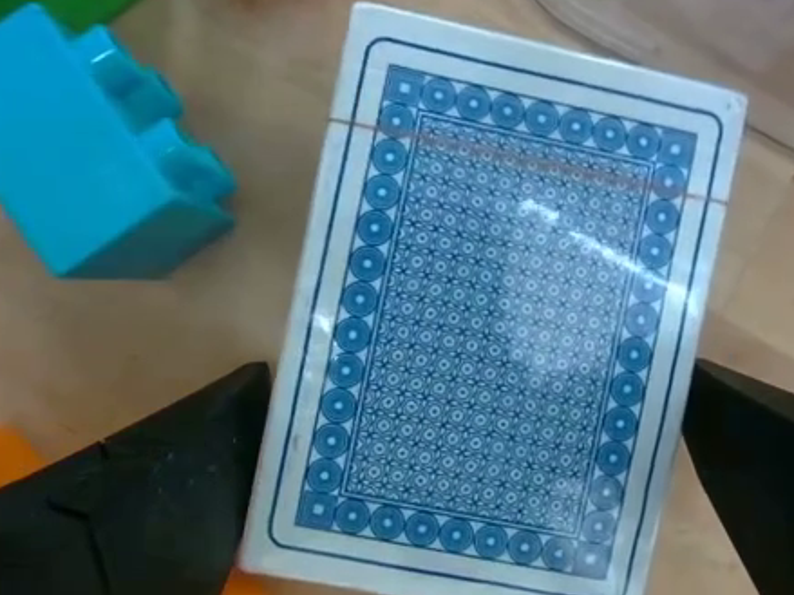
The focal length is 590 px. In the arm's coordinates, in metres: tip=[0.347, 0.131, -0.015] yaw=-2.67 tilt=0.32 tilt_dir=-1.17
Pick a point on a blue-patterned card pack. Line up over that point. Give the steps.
Blue-patterned card pack: pixel (501, 317)
Spot straight below the gripper: (491, 396)
Offset right in the image ~ -0.001 m
Offset up in the image ~ 0.016 m
Image right, in the arm's axes = (cos(yaw), sin(yaw)) = (cos(-2.67), sin(-2.67)) = (-0.891, -0.454)
Image up, in the arm's axes = (-sin(yaw), cos(yaw)) = (0.454, -0.891)
Move = offset right * image right + offset up * image up = -0.001 * (-0.891, -0.454) + 0.016 * (0.454, -0.891) = (0.008, -0.014) m
Target = tip + move = (0.347, 0.131) + (0.008, -0.014) = (0.355, 0.117) m
Distance to move = sqrt(0.008**2 + (-0.014)**2) = 0.016 m
Lined up to begin with (within 0.02 m)? 0.016 < 0.02, so yes
